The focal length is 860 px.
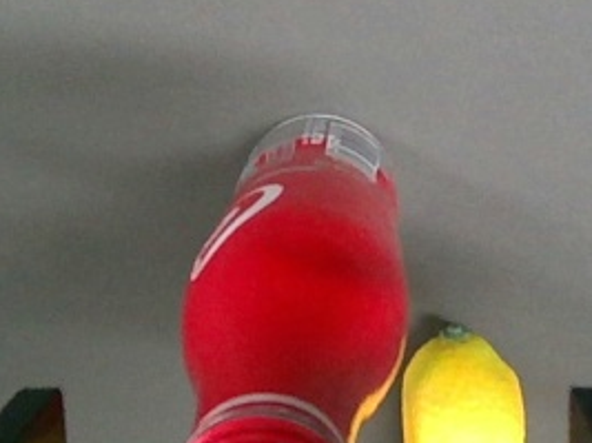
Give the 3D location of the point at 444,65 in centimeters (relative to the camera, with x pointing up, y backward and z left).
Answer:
(5.1, -27.4, -4.9)

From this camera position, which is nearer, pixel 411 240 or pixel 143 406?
pixel 411 240

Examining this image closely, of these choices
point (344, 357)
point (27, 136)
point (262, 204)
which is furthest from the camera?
point (27, 136)

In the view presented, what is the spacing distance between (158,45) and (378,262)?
0.431 feet

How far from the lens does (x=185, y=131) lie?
0.29 metres

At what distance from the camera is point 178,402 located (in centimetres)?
32.1

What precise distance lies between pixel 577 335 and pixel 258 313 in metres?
0.18

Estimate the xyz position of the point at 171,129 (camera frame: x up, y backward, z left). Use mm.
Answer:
(31, -287, 41)

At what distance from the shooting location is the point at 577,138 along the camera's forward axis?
11.02 inches

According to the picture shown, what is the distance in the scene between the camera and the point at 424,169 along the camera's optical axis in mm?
287

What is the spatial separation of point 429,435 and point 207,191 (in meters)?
0.11

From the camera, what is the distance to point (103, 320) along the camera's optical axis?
312 mm

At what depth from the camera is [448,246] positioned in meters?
0.29

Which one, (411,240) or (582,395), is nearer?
(582,395)

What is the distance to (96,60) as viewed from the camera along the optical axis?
28.1cm

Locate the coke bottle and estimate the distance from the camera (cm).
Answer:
(291, 335), 15.5 cm

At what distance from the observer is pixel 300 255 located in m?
0.17

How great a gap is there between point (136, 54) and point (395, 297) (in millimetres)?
140
